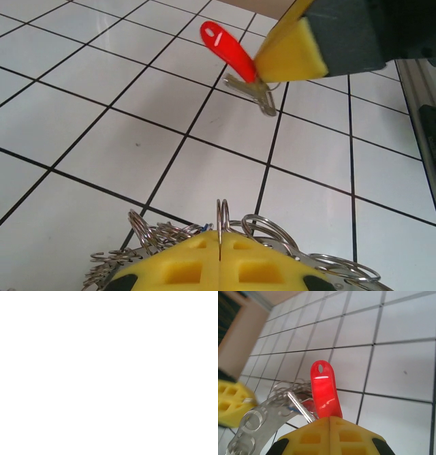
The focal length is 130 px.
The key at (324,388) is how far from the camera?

Somewhere near 3.6 inches.

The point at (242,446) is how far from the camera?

Somewhere near 5.9 inches.

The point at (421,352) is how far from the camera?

Somewhere near 8.3 inches.

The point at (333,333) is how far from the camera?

Somewhere near 13.8 inches.

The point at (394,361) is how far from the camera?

Somewhere near 9.1 inches.

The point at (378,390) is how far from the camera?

Somewhere near 9.0 inches.

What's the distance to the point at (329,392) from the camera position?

That's 3.6 inches.

